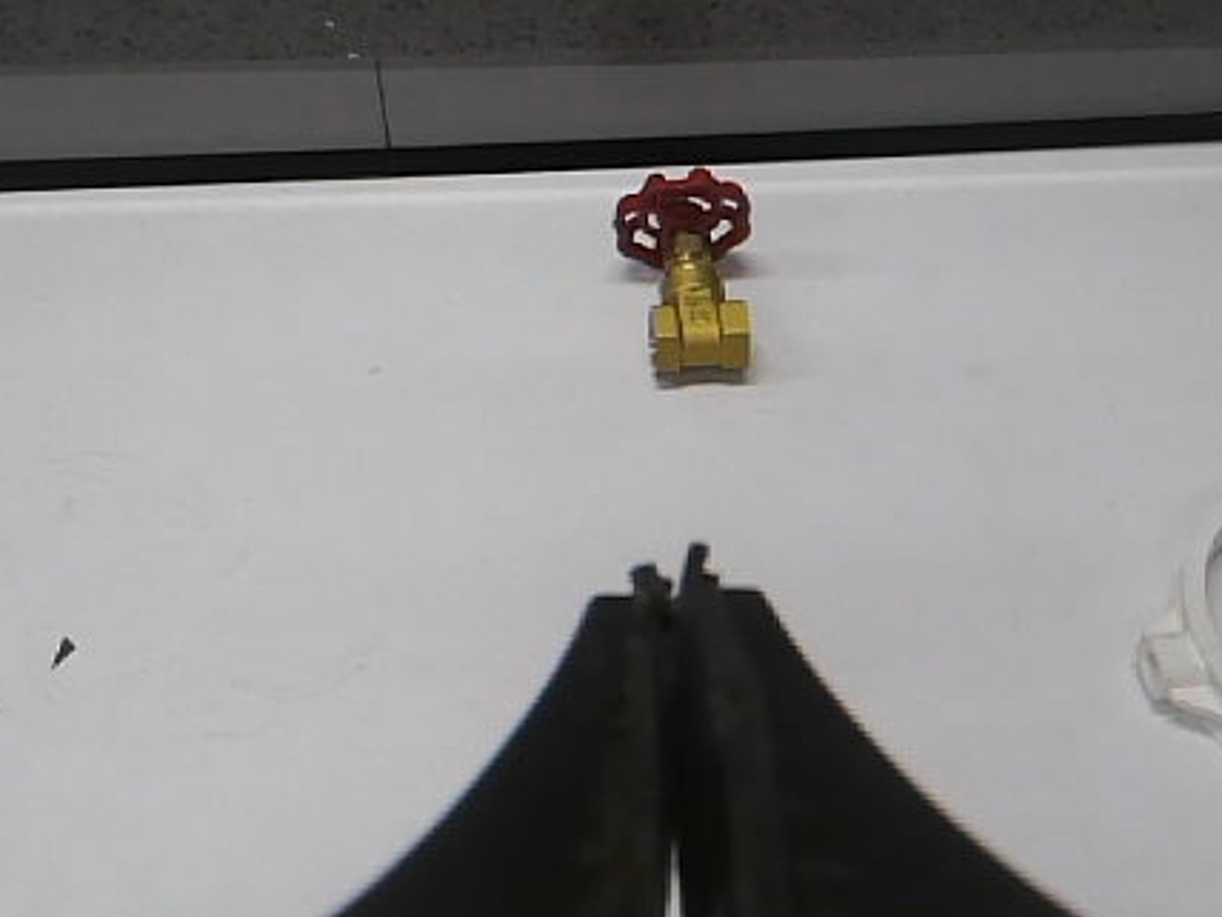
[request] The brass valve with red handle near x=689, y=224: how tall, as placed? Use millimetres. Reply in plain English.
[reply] The brass valve with red handle near x=689, y=224 rises 39 mm from the tabletop.
